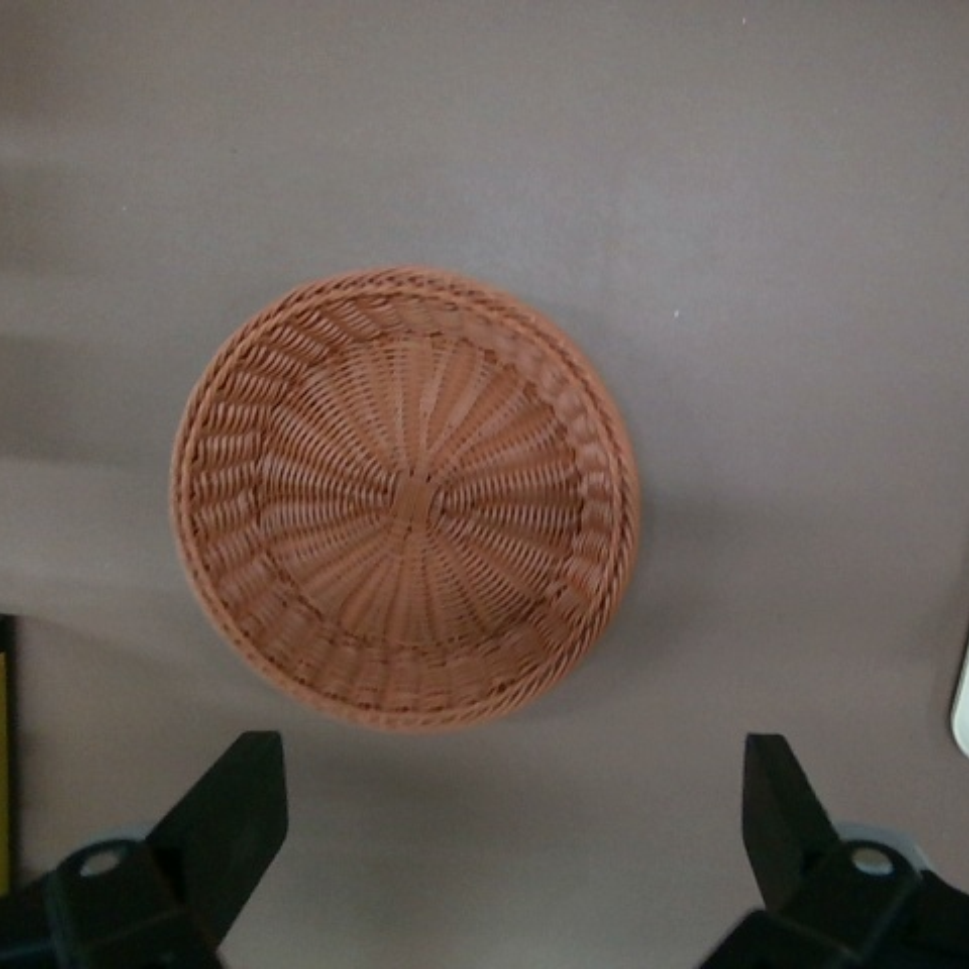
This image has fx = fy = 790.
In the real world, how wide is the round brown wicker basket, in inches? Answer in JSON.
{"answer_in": 11.4}
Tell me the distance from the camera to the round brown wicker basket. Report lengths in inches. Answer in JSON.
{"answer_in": 20.9}
